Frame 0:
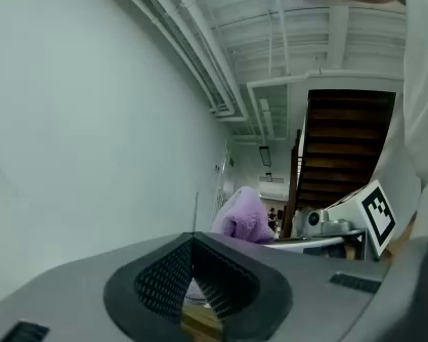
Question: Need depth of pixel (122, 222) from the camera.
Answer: 1.01m.

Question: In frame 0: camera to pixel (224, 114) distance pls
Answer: 2.14m.

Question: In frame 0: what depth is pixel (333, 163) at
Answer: 2.04m.

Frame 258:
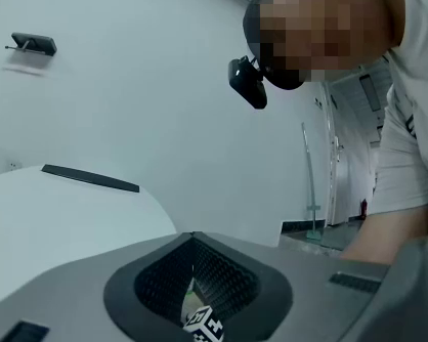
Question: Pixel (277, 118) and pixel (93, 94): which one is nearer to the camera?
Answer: Pixel (93, 94).

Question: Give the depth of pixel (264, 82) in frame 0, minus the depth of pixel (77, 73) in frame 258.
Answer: 0.99m.

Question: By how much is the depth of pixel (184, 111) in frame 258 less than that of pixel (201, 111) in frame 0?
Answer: 1.12m.

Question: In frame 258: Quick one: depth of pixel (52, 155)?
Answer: 0.43m.

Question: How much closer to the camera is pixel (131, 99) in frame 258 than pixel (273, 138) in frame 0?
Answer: 2.11m.

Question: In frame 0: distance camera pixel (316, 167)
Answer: 2.18m.

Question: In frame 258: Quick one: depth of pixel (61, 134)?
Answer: 0.45m.

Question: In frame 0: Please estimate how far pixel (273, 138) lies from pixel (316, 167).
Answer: 0.88m.

